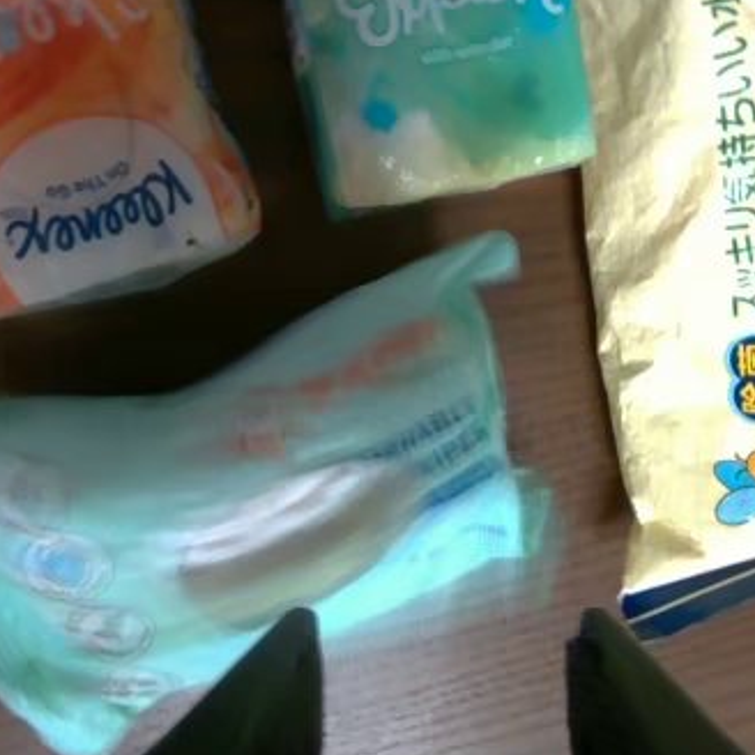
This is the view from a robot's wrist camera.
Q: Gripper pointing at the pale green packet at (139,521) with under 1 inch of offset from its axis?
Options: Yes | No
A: No
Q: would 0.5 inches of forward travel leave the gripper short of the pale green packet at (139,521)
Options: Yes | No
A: Yes
